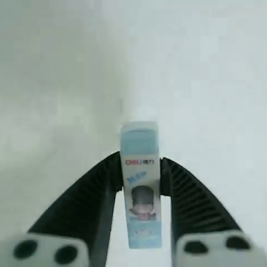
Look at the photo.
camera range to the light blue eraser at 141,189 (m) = 0.131
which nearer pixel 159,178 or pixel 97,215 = pixel 97,215
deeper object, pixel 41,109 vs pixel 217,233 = pixel 41,109
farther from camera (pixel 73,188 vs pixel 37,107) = pixel 37,107
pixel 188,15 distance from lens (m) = 0.168
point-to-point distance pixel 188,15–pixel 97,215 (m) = 0.141
